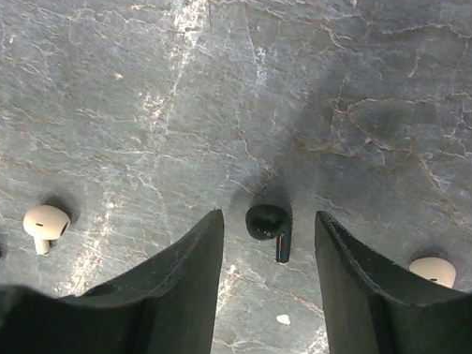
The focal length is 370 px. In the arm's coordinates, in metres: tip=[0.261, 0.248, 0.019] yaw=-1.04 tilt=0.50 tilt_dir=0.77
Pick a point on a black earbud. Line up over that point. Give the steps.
Black earbud: pixel (268, 220)
Spot straight below the gripper: (269, 219)
Offset right in the picture ≈ 0.000 m
Offset up in the picture ≈ 0.000 m
Picture right, in the arm's axes = (cos(yaw), sin(yaw)) = (cos(-1.04), sin(-1.04)) = (0.506, -0.862)
Picture up, in the arm's axes = (-sin(yaw), cos(yaw)) = (0.862, 0.506)
Move = offset right * picture right + offset up * picture up = 0.000 * (0.506, -0.862) + 0.000 * (0.862, 0.506) = (0.000, 0.000) m
New position = tip + move = (0.261, 0.248) + (0.000, 0.000) = (0.261, 0.248) m
Distance to move = sqrt(0.000^2 + 0.000^2) = 0.000 m
Already lined up (within 0.02 m)? 0.000 < 0.02, so yes
